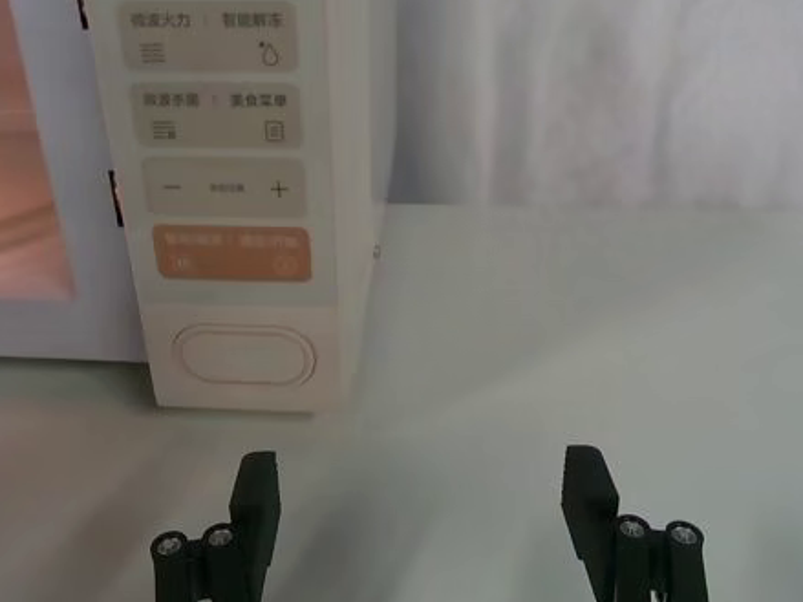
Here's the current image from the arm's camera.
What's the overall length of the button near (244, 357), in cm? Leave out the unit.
5.7

